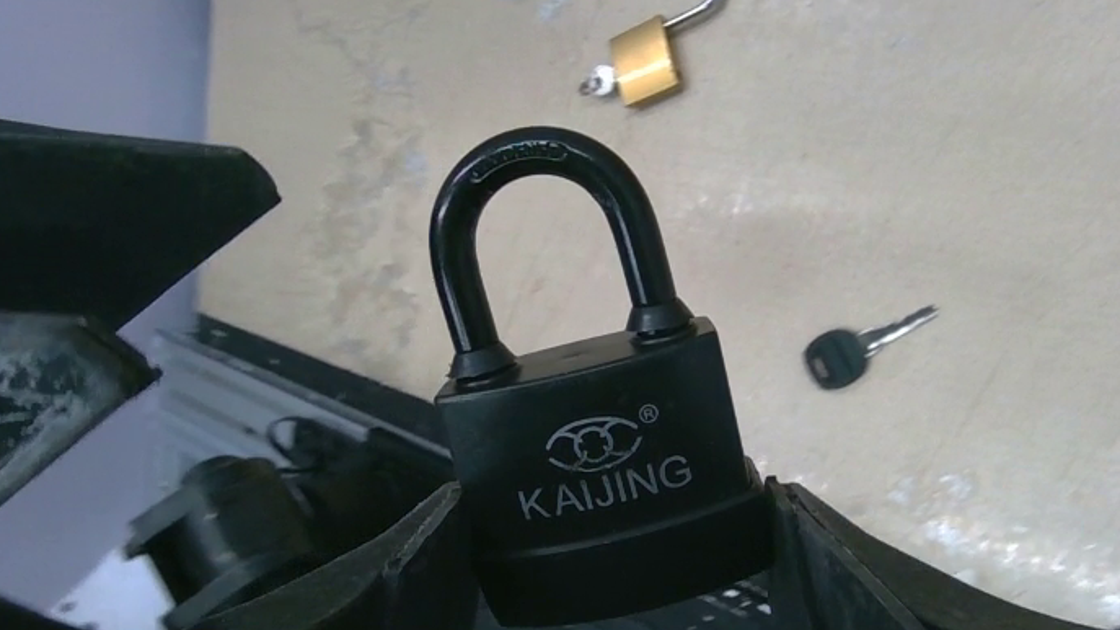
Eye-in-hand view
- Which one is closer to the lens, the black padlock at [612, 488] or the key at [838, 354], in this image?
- Between the black padlock at [612, 488] and the key at [838, 354], the one more in the foreground is the black padlock.
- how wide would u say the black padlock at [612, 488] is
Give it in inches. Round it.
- To grasp the black padlock at [612, 488], the gripper must open about 2 inches.
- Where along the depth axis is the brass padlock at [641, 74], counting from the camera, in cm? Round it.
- The z-distance from the camera to the brass padlock at [641, 74] is 36 centimetres.
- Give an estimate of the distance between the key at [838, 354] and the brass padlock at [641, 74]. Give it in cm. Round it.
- The direct distance between the key at [838, 354] and the brass padlock at [641, 74] works out to 17 centimetres.
